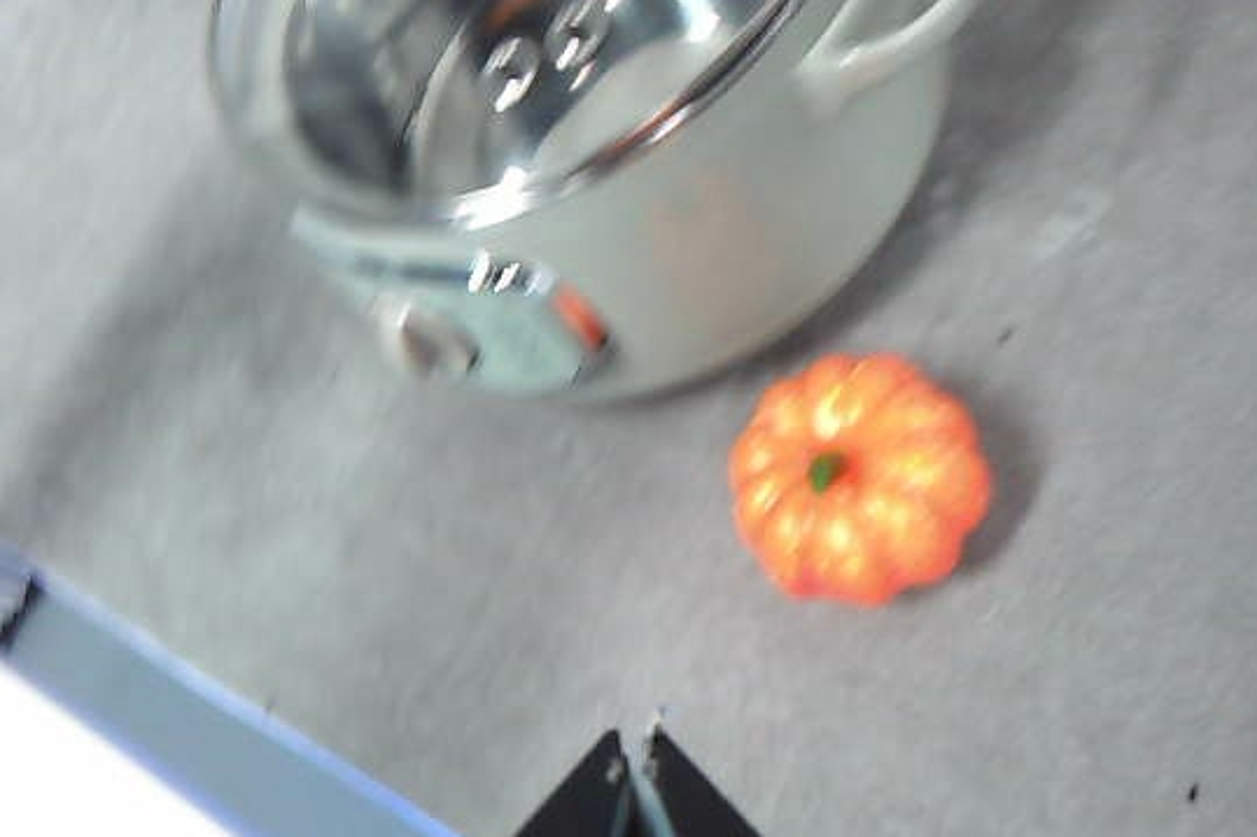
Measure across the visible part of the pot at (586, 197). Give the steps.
Real span ~ 20.7 cm
Edge pixels: (297, 198), (906, 198)
Span in pixels = 906 - 297 = 609 px
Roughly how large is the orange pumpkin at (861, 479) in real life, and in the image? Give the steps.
Real span ~ 8.1 cm
Edge pixels: (731, 479), (989, 479)
Span in pixels = 989 - 731 = 258 px
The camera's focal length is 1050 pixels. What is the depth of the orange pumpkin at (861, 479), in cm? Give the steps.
Depth = focal length * real span / span in pixels = 1050 * 8.1 / 258 = 33.0 cm
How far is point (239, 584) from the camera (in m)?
0.48
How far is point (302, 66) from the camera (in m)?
0.40
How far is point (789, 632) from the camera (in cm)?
37.5
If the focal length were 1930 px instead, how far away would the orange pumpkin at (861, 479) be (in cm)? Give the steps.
Depth = focal length * real span / span in pixels = 1930 * 8.1 / 258 = 60.6 cm
